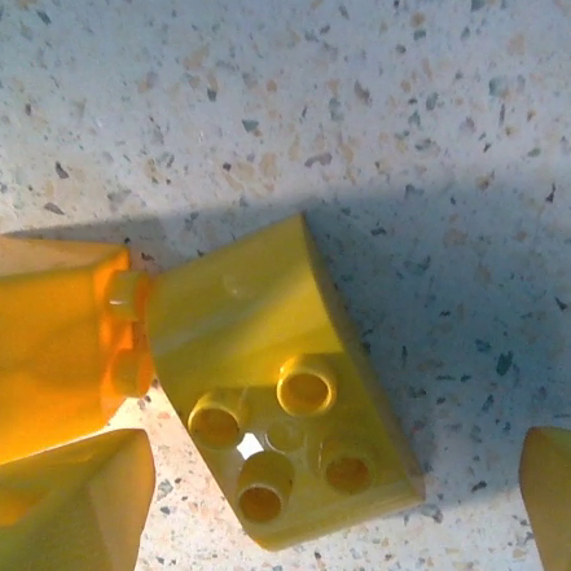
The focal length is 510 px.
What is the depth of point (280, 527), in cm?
9.1
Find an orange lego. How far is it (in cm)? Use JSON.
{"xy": [17, 352], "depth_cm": 7.9}
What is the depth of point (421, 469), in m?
0.109
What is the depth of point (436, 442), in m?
0.107
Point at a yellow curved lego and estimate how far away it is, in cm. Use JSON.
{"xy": [281, 383], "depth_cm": 8.0}
